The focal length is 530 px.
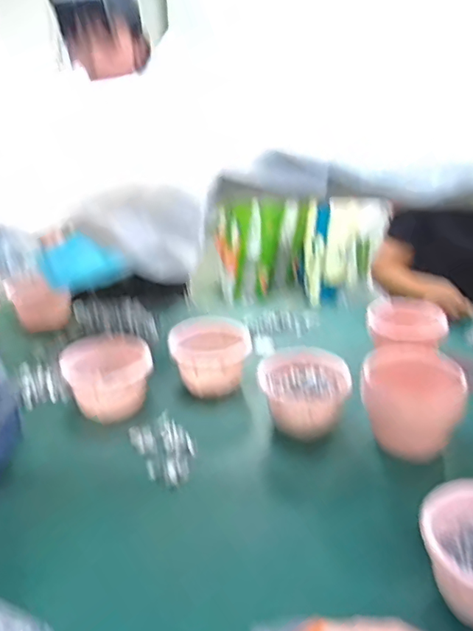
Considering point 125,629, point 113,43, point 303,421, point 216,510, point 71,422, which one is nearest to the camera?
point 125,629

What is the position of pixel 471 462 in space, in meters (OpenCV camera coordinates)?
(0.343, 0.214, 0.761)

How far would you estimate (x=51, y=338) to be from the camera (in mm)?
1194

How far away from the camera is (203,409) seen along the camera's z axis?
101.6 centimetres

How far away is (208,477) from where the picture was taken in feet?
2.602

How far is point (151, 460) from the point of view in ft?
2.692

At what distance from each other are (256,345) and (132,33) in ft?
2.395

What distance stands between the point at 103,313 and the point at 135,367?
34.2 centimetres

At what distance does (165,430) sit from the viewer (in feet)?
2.853

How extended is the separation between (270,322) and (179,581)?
2.359 ft

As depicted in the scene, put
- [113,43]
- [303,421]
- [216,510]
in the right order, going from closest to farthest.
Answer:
[216,510] → [303,421] → [113,43]

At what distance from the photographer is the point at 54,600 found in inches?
22.82

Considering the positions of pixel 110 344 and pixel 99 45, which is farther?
pixel 99 45

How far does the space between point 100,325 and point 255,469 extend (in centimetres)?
57.9

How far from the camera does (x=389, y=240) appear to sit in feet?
4.911

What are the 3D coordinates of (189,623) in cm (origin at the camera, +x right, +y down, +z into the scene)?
(-5.0, 33.1, 58.0)

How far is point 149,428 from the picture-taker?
877 mm

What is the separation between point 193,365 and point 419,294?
67.2 cm

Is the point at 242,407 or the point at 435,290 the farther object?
the point at 435,290

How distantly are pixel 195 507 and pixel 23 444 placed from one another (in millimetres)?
340

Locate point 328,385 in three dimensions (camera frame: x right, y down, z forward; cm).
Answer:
(15.9, 12.1, 90.3)

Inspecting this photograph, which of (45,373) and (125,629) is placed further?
(45,373)

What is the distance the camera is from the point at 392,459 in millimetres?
802
